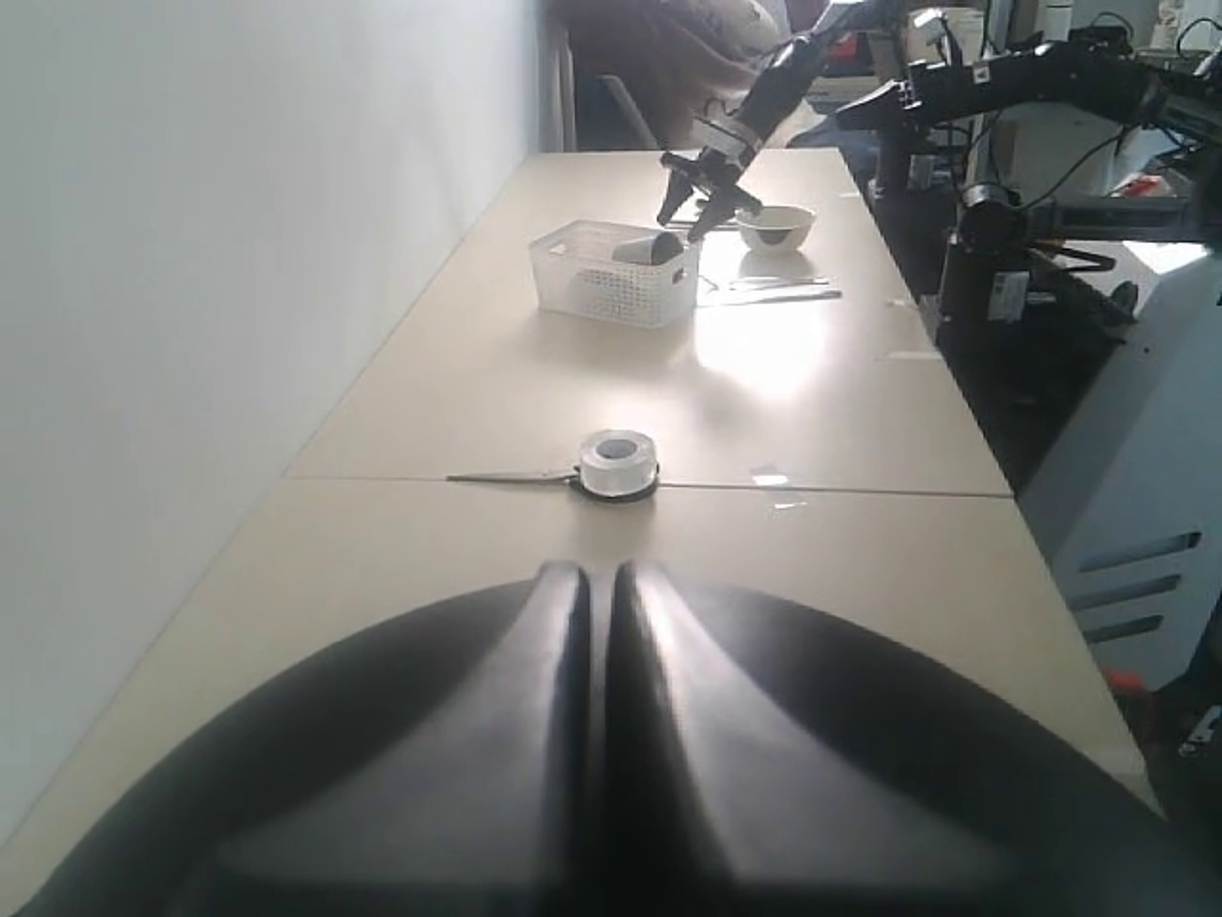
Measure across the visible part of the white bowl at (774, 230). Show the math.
Real span ≈ 9.5 cm
Opposite edges: (739, 230), (810, 230)
Span in the image = 810 − 739 = 71 px
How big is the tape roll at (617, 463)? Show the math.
Real span ≈ 6.6 cm
Opposite edges: (579, 465), (657, 465)
Span in the image = 657 − 579 = 78 px
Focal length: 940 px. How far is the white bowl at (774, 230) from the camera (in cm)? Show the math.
Depth = focal length × real span ÷ span in the image = 940 × 9.5 ÷ 71 = 125.8 cm
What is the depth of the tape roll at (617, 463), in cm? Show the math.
Depth = focal length × real span ÷ span in the image = 940 × 6.6 ÷ 78 = 79.5 cm
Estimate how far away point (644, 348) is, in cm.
106.1
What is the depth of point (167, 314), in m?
0.661
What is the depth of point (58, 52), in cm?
54.2
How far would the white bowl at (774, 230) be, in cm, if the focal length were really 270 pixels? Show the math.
Depth = focal length × real span ÷ span in the image = 270 × 9.5 ÷ 71 = 36.1 cm
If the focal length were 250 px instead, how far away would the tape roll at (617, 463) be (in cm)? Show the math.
Depth = focal length × real span ÷ span in the image = 250 × 6.6 ÷ 78 = 21.2 cm
